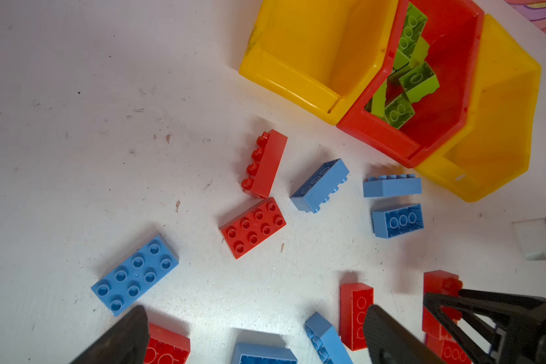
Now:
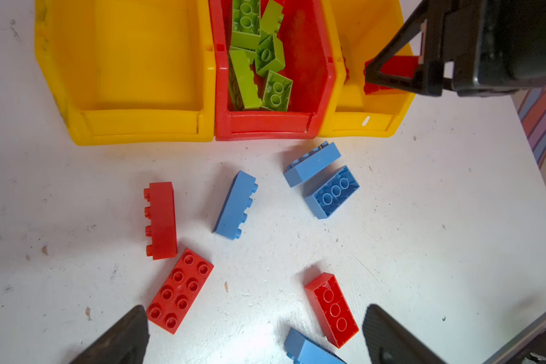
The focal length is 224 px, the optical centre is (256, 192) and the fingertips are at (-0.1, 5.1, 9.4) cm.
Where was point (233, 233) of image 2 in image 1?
[314, 207]
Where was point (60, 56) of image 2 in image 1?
out of view
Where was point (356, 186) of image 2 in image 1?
[420, 227]
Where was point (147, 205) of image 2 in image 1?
[257, 146]
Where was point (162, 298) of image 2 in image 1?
[241, 225]
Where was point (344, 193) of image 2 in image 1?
[408, 226]
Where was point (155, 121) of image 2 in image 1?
[303, 84]
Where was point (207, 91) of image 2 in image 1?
[361, 83]
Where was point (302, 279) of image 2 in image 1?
[341, 278]
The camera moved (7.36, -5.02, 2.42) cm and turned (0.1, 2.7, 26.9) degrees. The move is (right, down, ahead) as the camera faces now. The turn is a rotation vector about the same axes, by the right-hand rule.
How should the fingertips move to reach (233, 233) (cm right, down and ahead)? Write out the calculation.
In image 1: (314, 207)
Lens distortion: small
Corrected for the turn = (314, 207) rotated by (-0.1, -2.7, -26.9) degrees = (304, 182)
Parallax in x = 304 - 233 = 71 px
Pixels from centre = 304 - 256 = 48 px
Depth = (focal length * move right - pixels from centre * move ahead) / parallax = (224 * 7.36 - 48 * 2.42) / 71 = (1648.64 - 116.16) / 71 = 1532.48 / 71 = 21.6 cm
Right of the camera: about -2.2 cm
Down from the camera: about 3.7 cm
From the fingertips = (right, down, depth) - fingertips = (-2.2, 3.7, 21.6) - (-0.1, 5.1, 9.4) = (-2.1, -1.4, 12.2) cm
Would closing now pinch that exact spot? no
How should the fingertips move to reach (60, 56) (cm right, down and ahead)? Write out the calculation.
In image 1: out of view, so can't triangulate
Depth: about 16.2 cm
Right of the camera: about -14.2 cm
Down from the camera: about -9.2 cm
From the fingertips = (right, down, depth) - fingertips = (-14.2, -9.2, 16.2) - (-0.1, 5.1, 9.4) = (-14.1, -14.3, 6.8) cm
Would closing now pinch that exact spot? no
